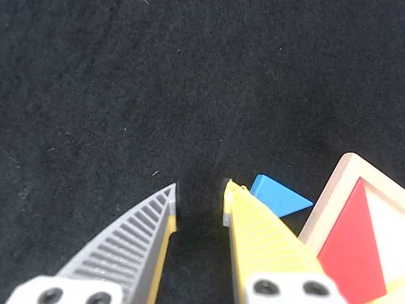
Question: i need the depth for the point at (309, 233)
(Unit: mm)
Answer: 153

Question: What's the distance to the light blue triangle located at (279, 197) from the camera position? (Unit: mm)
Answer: 157

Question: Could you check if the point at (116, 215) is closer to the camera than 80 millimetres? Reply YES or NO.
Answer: NO

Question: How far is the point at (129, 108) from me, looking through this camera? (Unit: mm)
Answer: 151

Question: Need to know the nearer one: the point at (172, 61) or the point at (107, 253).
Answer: point at (107, 253)

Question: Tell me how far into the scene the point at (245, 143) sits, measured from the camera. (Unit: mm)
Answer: 163

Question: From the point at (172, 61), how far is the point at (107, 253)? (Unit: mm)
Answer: 105

